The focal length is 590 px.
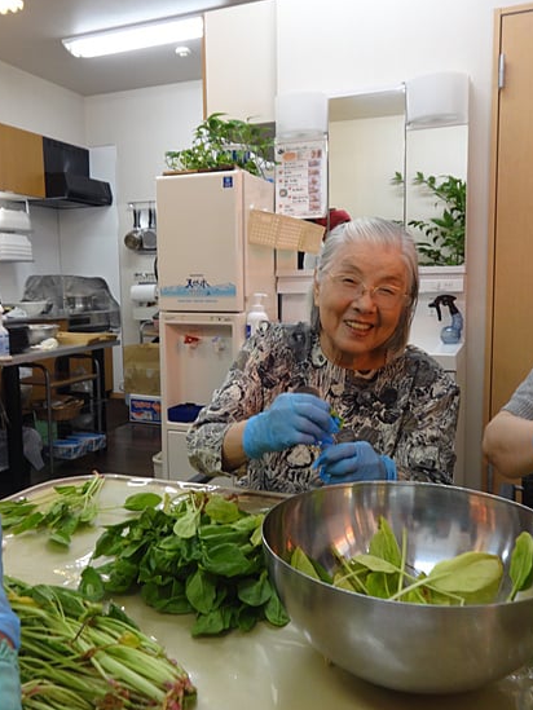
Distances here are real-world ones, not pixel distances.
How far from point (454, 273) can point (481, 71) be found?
36.6 inches

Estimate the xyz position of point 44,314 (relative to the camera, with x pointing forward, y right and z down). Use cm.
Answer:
(539, -203, -37)

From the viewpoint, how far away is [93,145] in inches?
243

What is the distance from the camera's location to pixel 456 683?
580 mm

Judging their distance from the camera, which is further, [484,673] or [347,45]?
[347,45]

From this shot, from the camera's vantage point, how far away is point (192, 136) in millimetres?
5691

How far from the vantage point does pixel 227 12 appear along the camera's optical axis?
10.5 ft

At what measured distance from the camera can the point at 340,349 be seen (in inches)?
58.2

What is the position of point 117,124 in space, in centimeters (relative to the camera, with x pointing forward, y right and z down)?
(604, -154, -237)

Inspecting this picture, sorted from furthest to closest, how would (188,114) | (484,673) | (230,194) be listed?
1. (188,114)
2. (230,194)
3. (484,673)

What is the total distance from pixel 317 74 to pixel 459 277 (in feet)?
4.16

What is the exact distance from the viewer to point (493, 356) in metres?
2.77

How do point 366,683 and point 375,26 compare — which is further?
point 375,26

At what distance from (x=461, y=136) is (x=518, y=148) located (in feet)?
0.88

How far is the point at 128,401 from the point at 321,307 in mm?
4370

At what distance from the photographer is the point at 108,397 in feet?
19.7

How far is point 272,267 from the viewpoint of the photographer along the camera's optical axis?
305cm

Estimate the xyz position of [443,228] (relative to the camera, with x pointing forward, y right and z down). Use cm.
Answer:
(286, 84, -61)

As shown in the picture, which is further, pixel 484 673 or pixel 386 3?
pixel 386 3

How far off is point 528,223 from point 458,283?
0.39 m

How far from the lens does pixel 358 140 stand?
119 inches

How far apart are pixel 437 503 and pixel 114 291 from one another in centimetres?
562

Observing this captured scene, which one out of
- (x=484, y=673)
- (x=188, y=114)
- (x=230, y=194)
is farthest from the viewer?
(x=188, y=114)
